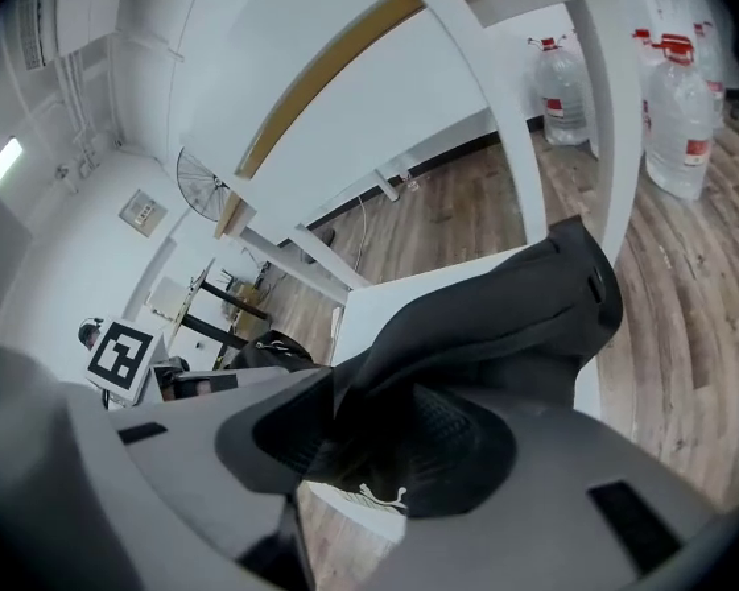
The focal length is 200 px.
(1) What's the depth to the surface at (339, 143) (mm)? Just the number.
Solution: 184
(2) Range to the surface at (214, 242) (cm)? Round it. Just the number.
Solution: 251
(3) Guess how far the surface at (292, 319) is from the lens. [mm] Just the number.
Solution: 1651
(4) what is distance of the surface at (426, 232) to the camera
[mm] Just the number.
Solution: 1030
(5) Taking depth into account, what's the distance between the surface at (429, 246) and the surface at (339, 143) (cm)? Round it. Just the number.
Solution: 86
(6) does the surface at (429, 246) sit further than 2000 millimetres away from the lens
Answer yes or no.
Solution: no
